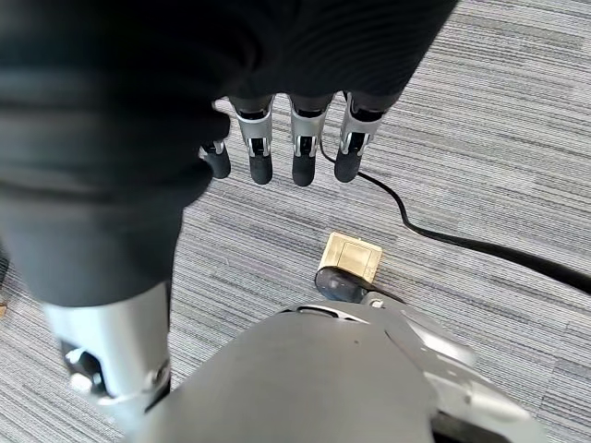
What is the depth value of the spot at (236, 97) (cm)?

about 10.4 centimetres

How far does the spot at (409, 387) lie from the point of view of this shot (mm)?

about 93 millimetres

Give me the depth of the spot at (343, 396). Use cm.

about 8.0 centimetres

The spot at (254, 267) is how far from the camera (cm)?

about 61.3 centimetres

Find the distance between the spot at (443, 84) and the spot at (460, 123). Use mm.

about 86 millimetres

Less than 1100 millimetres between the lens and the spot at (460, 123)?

yes

